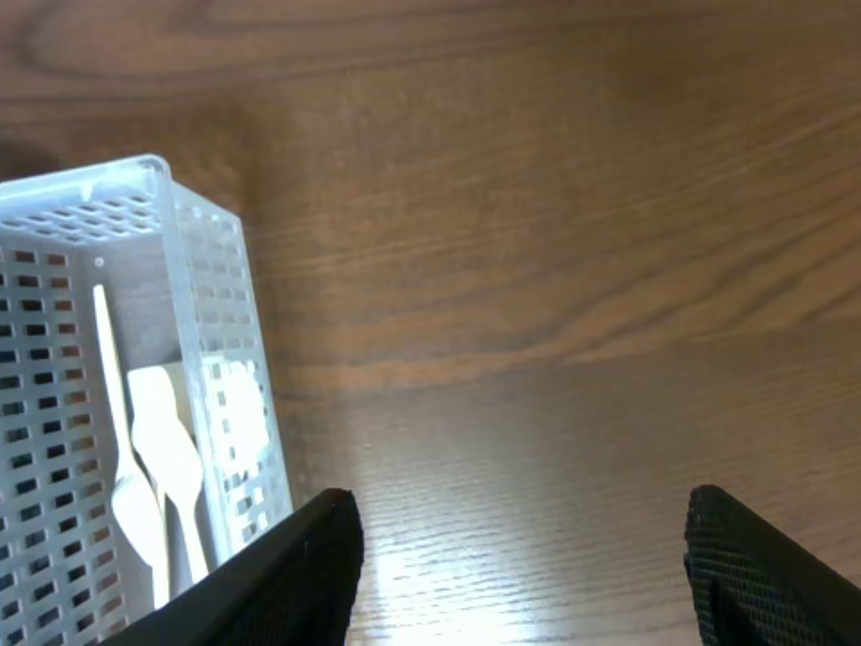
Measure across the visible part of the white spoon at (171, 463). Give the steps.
True size ≈ 11.5 cm
Edges: (137, 371), (204, 552)
Apparent size = √((204 − 137)² + (552 − 371)²) = 193 px
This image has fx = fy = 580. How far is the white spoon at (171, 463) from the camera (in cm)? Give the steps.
Depth = focal length × true size / apparent size = 580 × 11.5 / 193 = 34.6 cm
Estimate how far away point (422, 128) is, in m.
0.35
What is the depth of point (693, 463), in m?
0.34
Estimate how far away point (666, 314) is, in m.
0.35
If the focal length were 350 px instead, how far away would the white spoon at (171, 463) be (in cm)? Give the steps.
Depth = focal length × true size / apparent size = 350 × 11.5 / 193 = 20.9 cm
